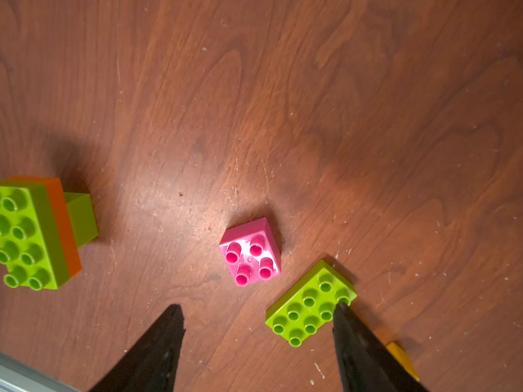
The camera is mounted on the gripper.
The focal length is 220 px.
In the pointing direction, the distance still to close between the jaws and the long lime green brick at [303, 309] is 45 mm.
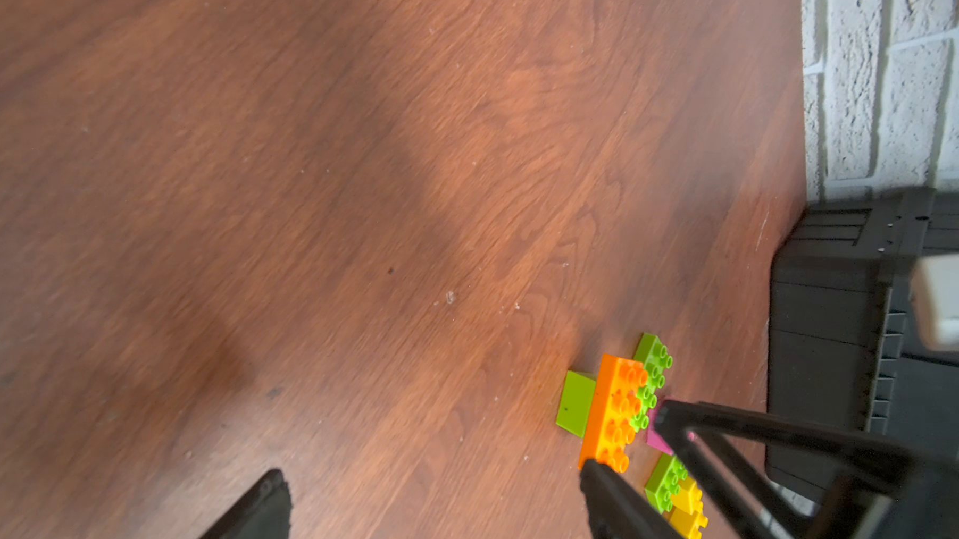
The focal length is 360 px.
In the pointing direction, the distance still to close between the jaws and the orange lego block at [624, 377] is 91 mm.
